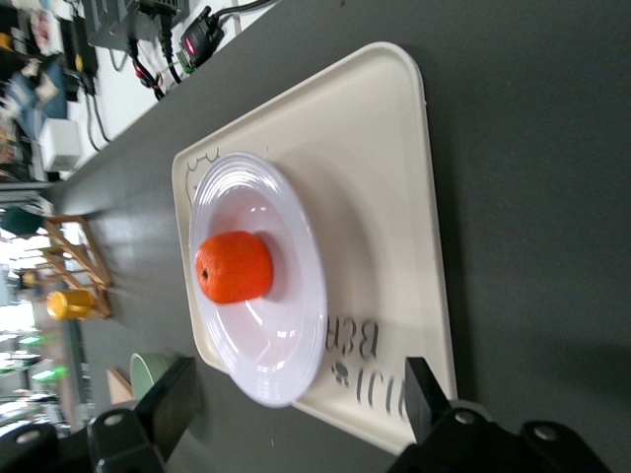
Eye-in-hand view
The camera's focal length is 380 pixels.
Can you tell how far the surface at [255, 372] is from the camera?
about 351 mm
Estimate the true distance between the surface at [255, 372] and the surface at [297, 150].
about 204 mm
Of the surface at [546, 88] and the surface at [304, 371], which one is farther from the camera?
the surface at [304, 371]
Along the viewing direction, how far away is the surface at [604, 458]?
about 177 mm
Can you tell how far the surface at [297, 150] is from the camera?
about 314 mm
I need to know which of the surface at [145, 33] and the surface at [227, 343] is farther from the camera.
the surface at [145, 33]
